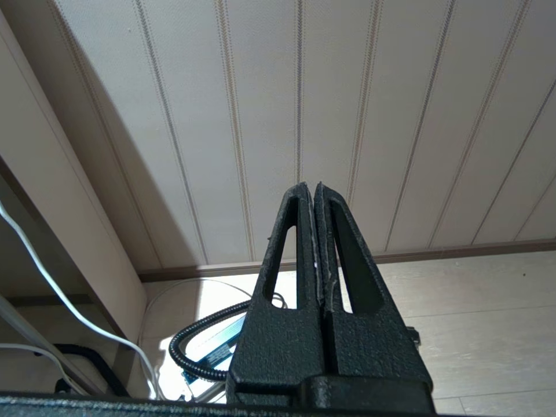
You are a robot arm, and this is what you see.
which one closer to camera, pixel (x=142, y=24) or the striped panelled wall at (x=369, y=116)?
Pixel (x=142, y=24).

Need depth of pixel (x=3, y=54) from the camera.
501mm.

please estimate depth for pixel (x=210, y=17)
532mm.

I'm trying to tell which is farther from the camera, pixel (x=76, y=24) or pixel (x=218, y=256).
Pixel (x=218, y=256).

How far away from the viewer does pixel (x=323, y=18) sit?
527mm.

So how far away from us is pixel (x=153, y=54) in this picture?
572mm.

